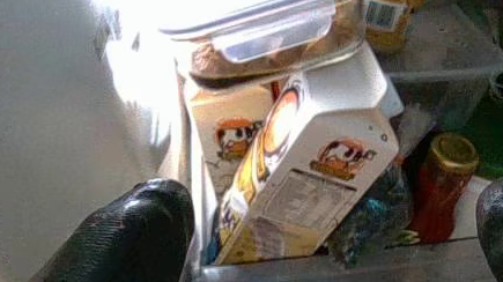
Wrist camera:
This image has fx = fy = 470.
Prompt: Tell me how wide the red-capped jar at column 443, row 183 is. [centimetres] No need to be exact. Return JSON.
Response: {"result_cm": 4}

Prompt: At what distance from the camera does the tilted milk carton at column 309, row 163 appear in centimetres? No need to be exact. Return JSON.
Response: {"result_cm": 31}

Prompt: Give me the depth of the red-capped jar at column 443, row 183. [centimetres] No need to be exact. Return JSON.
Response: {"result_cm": 36}

